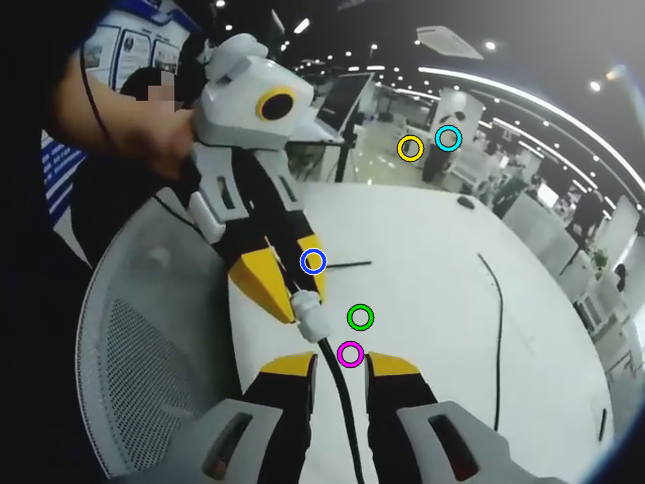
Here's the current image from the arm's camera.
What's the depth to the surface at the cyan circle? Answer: 2.708 m
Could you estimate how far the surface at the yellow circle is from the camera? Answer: 3.876 m
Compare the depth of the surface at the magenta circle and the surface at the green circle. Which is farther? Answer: the surface at the green circle
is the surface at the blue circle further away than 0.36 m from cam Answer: nope
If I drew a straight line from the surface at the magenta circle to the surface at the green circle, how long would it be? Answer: 0.069 m
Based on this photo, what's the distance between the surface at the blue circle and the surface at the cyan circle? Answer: 3.665 m
